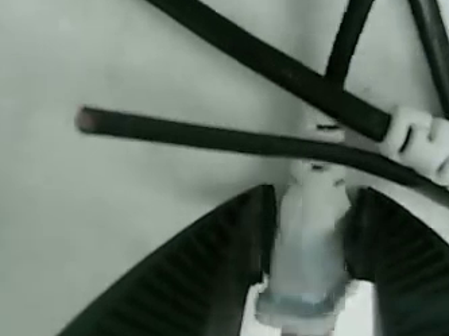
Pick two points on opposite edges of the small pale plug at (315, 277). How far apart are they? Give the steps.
Actual size ≈ 1.5 cm
Edge pixels: (270, 266), (349, 285)
Apparent size = √((349 - 270)² + (285 - 266)²) = 81 px
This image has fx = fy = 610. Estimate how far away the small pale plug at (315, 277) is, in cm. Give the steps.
Distance = focal length × actual size / apparent size = 610 × 1.5 / 81 = 11.3 cm
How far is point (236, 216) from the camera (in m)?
0.116
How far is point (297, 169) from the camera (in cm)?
11.6
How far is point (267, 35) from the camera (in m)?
0.116
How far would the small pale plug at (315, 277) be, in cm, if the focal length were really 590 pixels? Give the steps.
Distance = focal length × actual size / apparent size = 590 × 1.5 / 81 = 10.9 cm
